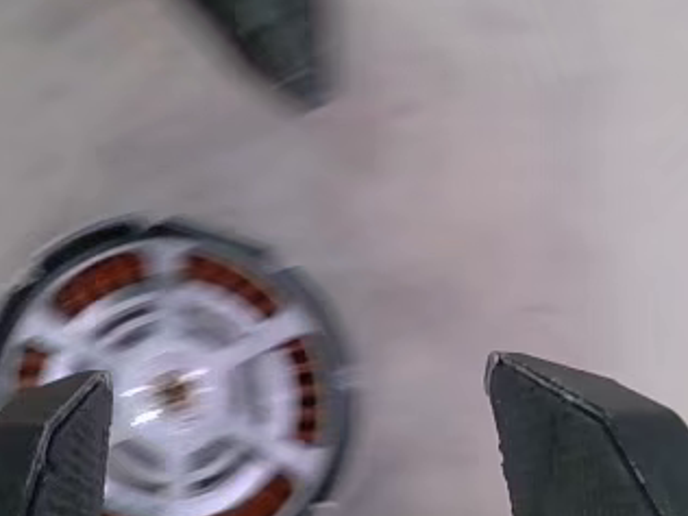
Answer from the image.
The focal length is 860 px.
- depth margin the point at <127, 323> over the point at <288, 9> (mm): 35
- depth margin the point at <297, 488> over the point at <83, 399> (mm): 121
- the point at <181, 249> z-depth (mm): 218
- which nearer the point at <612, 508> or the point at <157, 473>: point at <612, 508>
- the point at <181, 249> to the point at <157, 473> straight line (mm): 57
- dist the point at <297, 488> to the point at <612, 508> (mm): 142
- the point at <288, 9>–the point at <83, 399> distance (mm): 112
